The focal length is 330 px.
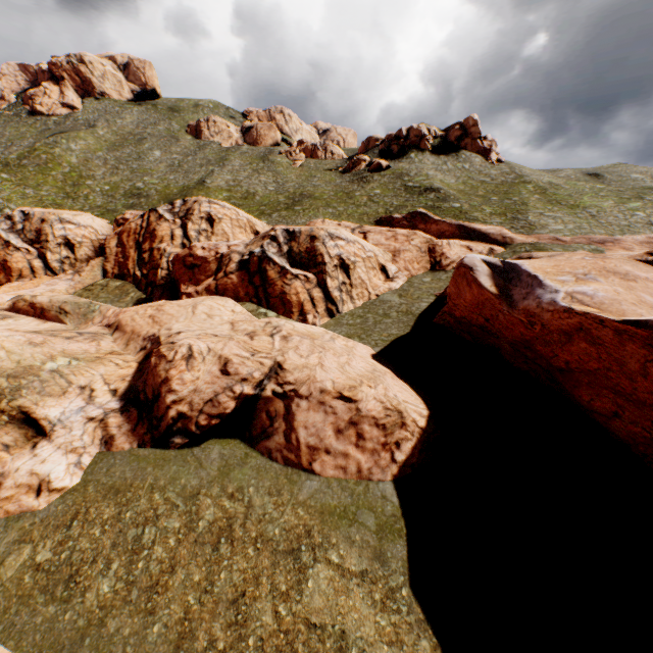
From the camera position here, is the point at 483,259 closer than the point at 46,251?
Yes

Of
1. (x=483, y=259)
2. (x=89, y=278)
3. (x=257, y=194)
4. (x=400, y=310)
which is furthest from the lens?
(x=257, y=194)

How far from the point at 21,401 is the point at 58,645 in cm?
1002

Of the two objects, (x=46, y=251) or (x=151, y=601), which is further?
(x=46, y=251)

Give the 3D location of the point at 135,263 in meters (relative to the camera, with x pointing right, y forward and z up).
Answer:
(-19.12, 32.62, 6.27)

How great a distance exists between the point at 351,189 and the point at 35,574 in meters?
59.5

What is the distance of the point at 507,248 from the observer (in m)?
32.5

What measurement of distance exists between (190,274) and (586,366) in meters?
27.0

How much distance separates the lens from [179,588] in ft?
35.4

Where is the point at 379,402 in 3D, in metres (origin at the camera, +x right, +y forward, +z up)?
(2.38, 14.80, -3.44)

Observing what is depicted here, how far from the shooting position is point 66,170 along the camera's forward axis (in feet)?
201

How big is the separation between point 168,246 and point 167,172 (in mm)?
45332

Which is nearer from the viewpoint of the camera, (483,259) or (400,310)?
(483,259)

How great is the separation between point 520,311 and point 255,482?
14.3 m

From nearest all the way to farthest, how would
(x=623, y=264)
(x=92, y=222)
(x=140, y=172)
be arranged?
(x=623, y=264) < (x=92, y=222) < (x=140, y=172)

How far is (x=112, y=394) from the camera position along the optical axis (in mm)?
16562

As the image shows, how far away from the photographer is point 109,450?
15234 mm

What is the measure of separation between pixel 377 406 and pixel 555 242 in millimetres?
29211

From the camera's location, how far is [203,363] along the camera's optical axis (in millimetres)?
16344

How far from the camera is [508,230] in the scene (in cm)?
3703

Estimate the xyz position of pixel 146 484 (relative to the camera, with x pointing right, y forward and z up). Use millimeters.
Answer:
(-7653, 13875, -6699)

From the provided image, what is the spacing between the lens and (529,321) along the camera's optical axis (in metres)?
14.8

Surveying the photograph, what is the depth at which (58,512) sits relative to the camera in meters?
13.1
